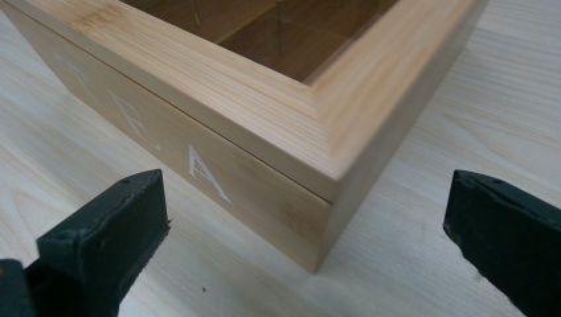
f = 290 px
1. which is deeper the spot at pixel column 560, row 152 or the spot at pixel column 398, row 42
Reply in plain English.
The spot at pixel column 560, row 152 is the farther one.
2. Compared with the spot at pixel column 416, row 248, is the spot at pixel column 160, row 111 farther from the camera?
Nope
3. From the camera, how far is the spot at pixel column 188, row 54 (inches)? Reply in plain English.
3.8 inches from the camera.
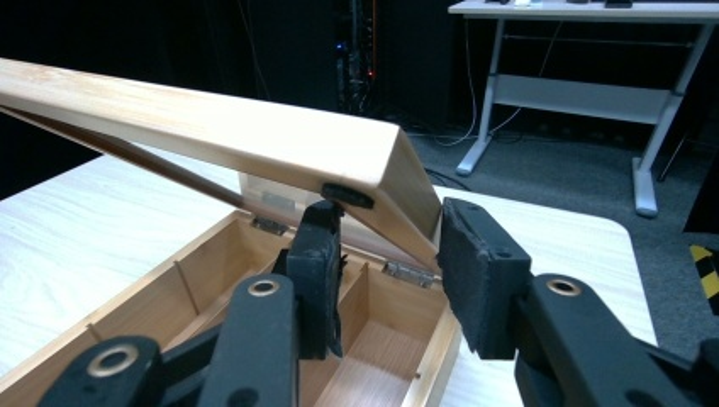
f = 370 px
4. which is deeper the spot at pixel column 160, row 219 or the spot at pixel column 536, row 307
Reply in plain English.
The spot at pixel column 160, row 219 is the farther one.
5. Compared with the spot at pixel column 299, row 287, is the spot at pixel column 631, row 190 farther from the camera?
Yep
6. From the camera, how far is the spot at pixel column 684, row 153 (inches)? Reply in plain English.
70.8 inches from the camera.
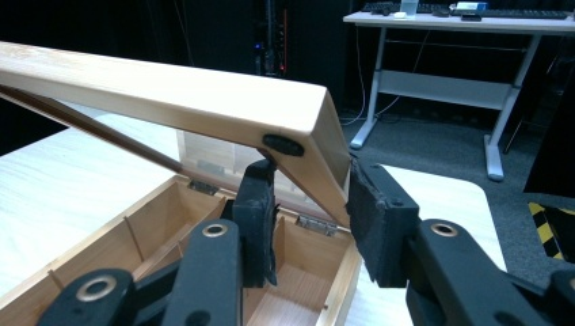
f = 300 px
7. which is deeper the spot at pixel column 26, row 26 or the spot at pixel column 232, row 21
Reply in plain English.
The spot at pixel column 232, row 21 is the farther one.
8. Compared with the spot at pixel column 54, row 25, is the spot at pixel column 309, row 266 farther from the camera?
Nope
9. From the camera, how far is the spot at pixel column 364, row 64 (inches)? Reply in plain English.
79.9 inches from the camera.
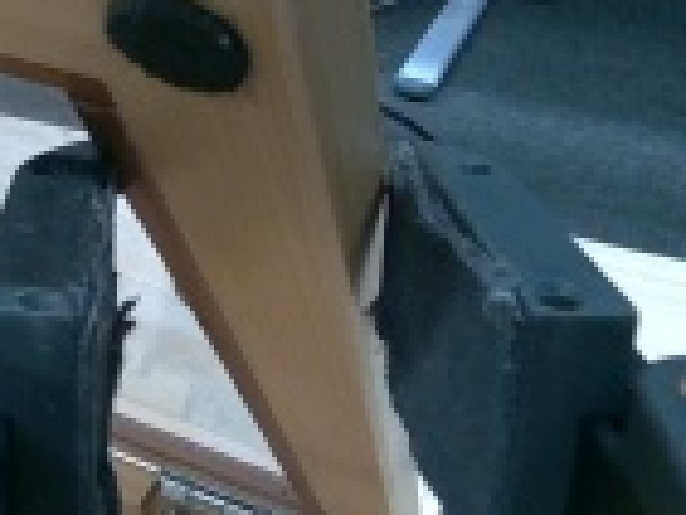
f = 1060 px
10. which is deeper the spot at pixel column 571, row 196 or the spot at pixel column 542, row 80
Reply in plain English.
The spot at pixel column 542, row 80 is the farther one.
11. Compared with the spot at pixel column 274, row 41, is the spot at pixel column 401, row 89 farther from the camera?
Yep
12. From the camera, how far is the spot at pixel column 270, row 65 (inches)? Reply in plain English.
2.9 inches from the camera.
